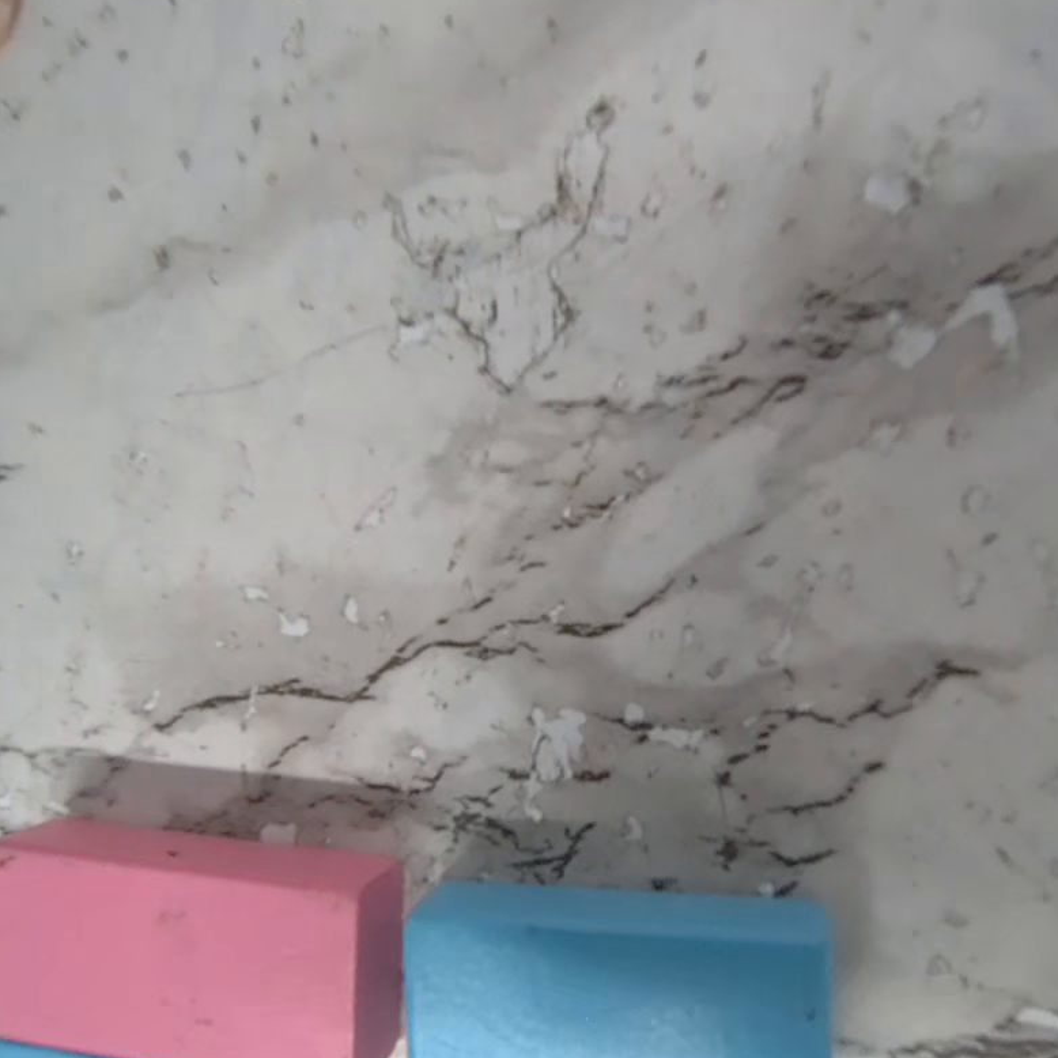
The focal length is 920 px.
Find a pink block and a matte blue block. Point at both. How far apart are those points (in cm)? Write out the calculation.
Pink block: pixel (204, 956), depth ~ 13.1 cm
Matte blue block: pixel (622, 1017), depth ~ 11.5 cm
Difference in the image plane ~ 6.0 cm
Depth difference = 13.1 - 11.5 = 1.6 cm
Total distance = sqrt(difference in the image plane**2 + depth difference**2) = sqrt(6.0**2 + 1.6**2) = 6.2 cm
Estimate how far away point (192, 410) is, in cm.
14.1
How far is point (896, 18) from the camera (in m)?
0.118
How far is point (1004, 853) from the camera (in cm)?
12.3
